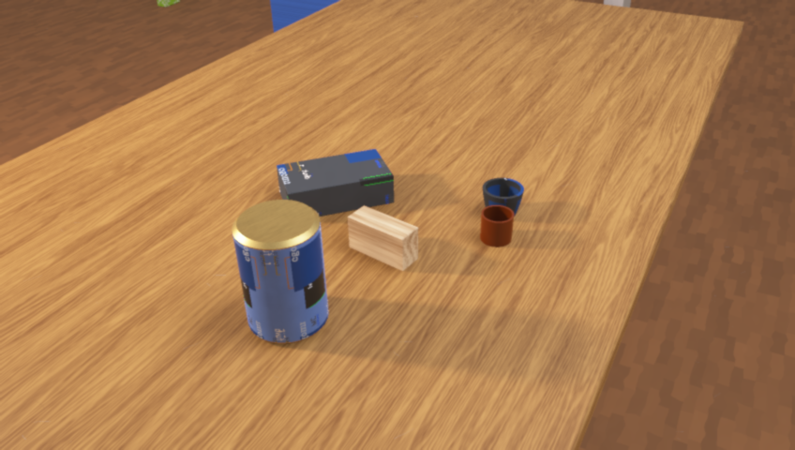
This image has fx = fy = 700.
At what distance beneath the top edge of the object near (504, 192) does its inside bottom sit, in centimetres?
2.6 cm
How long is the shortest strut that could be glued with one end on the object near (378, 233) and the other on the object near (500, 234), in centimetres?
7.5 cm
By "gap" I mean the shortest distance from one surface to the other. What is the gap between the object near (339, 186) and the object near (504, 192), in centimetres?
10.1 cm
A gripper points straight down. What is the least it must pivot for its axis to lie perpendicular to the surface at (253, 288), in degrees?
90 degrees
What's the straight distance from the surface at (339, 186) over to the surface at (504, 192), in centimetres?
18.9 cm
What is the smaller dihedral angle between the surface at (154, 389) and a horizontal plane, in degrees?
0 degrees
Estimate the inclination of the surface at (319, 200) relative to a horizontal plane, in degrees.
90 degrees
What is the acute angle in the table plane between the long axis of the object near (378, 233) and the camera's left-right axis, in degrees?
37 degrees
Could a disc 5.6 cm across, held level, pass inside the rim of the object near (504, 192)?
no
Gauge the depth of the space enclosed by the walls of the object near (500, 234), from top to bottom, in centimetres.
2.8 cm
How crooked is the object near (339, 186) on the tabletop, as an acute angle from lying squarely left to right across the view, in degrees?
18 degrees
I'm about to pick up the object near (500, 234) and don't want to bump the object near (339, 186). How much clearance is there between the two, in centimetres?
11.6 cm
